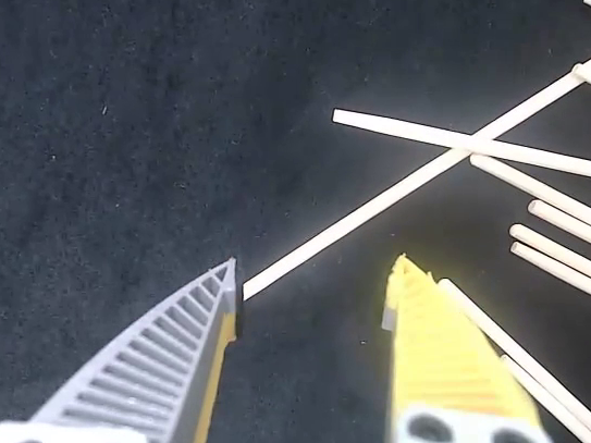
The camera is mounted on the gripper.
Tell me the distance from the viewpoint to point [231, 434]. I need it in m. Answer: 0.203m, roughly.
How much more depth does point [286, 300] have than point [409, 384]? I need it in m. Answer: That's about 0.107m.
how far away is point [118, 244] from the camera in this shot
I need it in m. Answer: Roughly 0.194m from the viewpoint.
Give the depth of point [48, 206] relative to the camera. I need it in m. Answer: Around 0.192m.
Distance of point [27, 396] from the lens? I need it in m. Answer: Its depth is about 0.203m.
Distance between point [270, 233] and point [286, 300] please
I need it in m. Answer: Approximately 0.027m.
